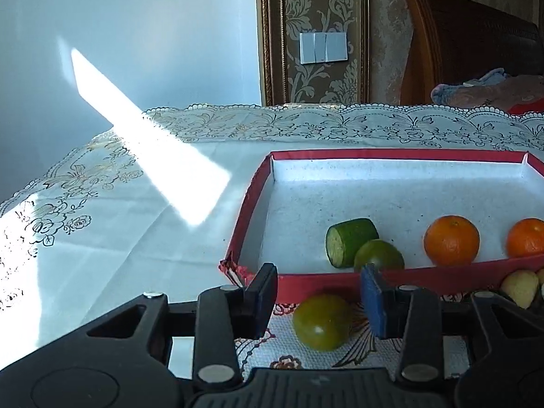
Which is farther from the spot the photo was taken from, the green tomato near [321, 322] or the tray near [298, 194]?
tray
open gripper how much for the green tomato near [321, 322]? (Unit: mm) Number only.
33
Can you tell me which is farther away, the round fruit near [453, 238] or the wooden bed headboard near [463, 39]?
wooden bed headboard
how far the green tomato near [321, 322] from the round fruit near [453, 238]
(Unit: mm) Number only.
115
